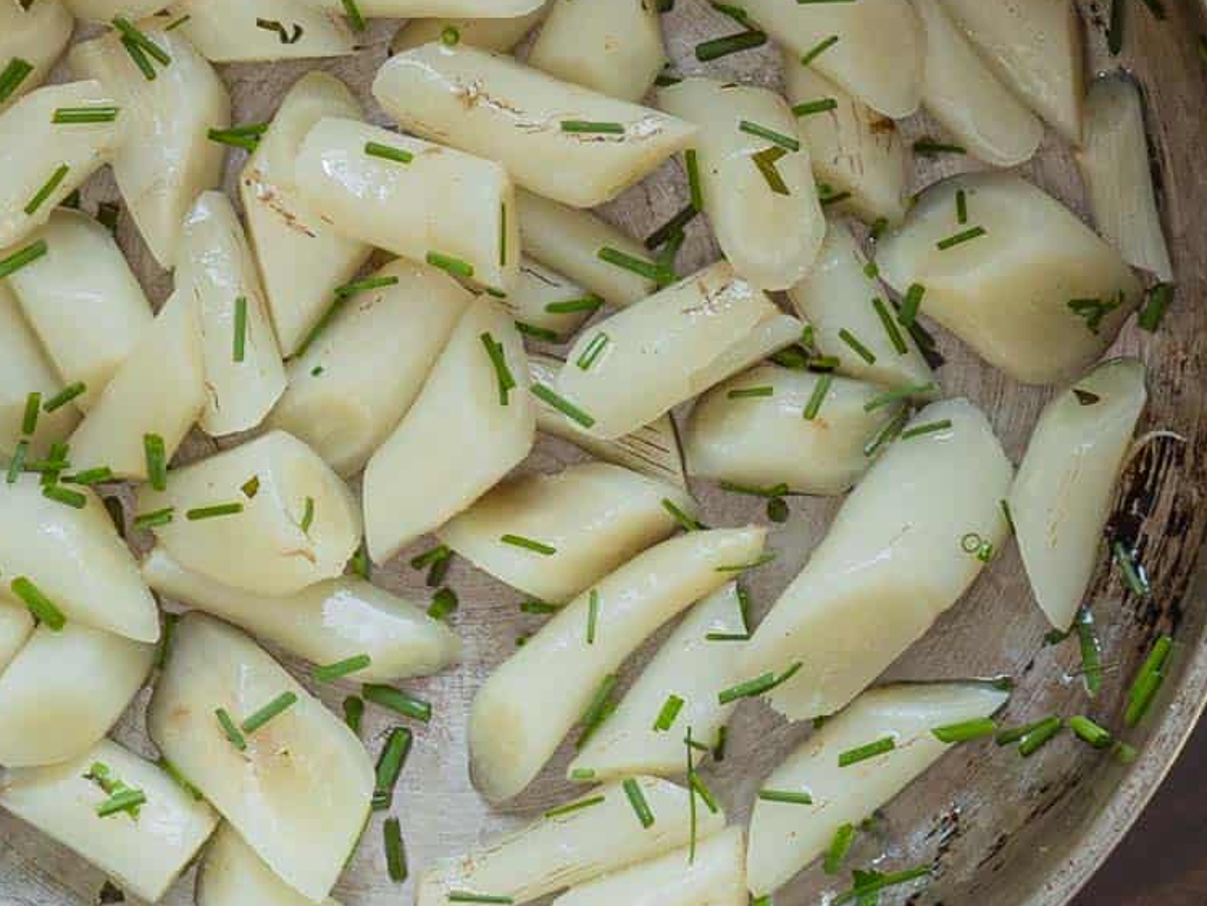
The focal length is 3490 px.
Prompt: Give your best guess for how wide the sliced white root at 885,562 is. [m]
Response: roughly 0.02 m

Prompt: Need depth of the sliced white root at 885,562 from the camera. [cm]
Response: roughly 49 cm

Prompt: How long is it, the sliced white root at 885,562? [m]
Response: roughly 0.05 m

